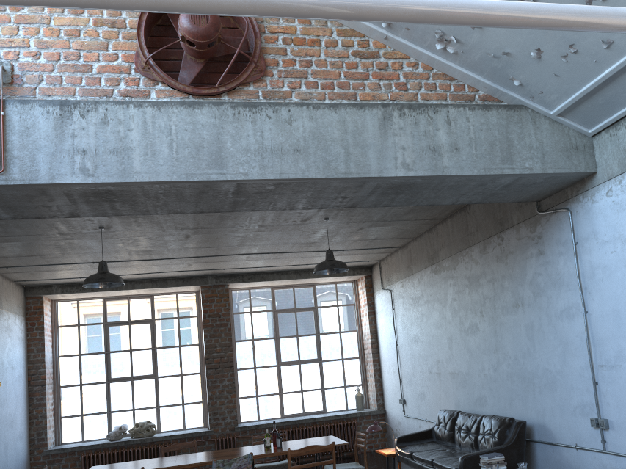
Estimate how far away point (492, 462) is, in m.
6.936
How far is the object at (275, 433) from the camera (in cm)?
837.8
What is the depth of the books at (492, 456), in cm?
696.7
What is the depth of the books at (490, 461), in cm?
696.4
